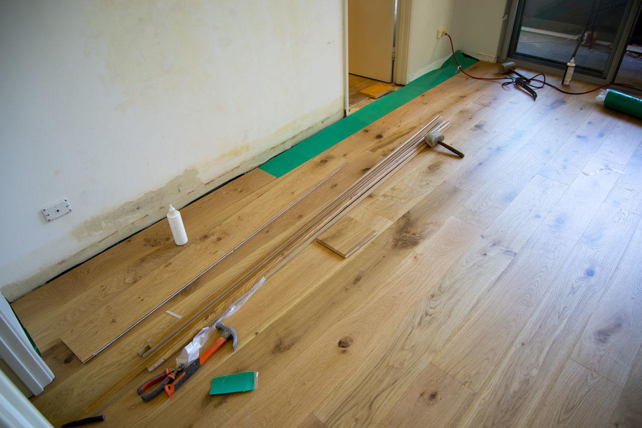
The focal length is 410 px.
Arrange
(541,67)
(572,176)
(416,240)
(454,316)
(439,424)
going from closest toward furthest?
1. (439,424)
2. (454,316)
3. (416,240)
4. (572,176)
5. (541,67)

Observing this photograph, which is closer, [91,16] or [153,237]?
[91,16]

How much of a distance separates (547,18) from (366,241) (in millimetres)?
3146

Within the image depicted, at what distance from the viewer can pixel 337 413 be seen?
1.57 metres

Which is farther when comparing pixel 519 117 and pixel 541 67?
pixel 541 67

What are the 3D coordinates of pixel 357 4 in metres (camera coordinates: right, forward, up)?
(0.35, 3.90, 2.00)

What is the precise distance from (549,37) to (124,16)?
3.77m

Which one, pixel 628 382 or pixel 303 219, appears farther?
pixel 303 219

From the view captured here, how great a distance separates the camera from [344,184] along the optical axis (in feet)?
9.11

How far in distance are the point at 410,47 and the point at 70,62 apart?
290 cm

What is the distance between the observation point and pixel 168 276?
7.23 feet

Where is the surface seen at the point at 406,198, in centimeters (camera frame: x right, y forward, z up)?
(55, 262, 10)

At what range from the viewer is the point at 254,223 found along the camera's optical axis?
2510 millimetres

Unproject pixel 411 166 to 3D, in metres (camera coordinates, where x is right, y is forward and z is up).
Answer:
(0.65, 2.93, 0.34)

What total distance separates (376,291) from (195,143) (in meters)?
1.47

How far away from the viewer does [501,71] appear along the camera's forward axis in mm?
4031

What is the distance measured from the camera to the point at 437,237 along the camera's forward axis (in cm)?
232

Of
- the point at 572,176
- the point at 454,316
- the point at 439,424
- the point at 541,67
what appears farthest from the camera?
the point at 541,67

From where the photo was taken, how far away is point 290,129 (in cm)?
317

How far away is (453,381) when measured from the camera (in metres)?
1.64

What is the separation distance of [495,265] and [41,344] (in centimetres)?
226

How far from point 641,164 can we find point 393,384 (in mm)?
2421

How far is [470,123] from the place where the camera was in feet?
11.1
